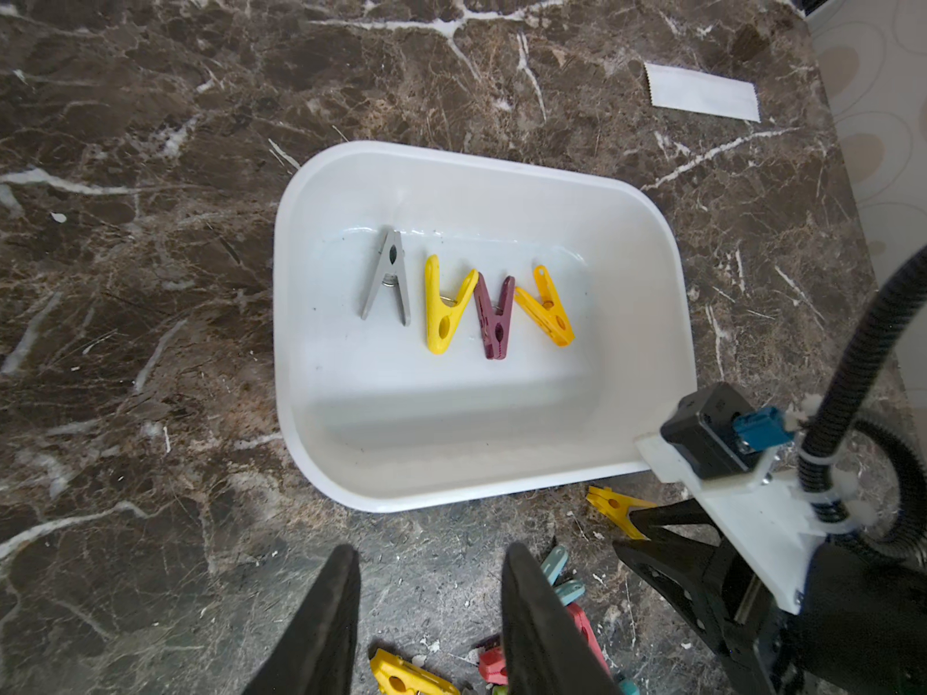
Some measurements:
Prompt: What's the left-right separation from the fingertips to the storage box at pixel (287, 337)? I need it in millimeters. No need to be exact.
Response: 59 mm left

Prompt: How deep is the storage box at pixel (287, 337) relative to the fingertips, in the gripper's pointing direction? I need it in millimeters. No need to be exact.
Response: 85 mm

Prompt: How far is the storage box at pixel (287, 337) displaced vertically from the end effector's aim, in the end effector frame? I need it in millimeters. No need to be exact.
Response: 18 mm up

